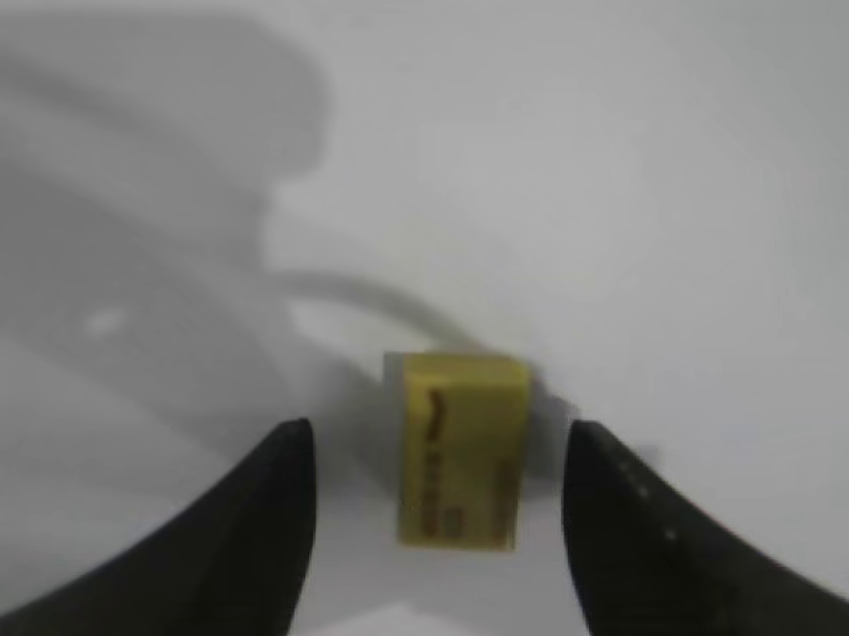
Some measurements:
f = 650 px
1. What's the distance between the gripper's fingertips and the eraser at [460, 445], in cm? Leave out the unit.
1.4
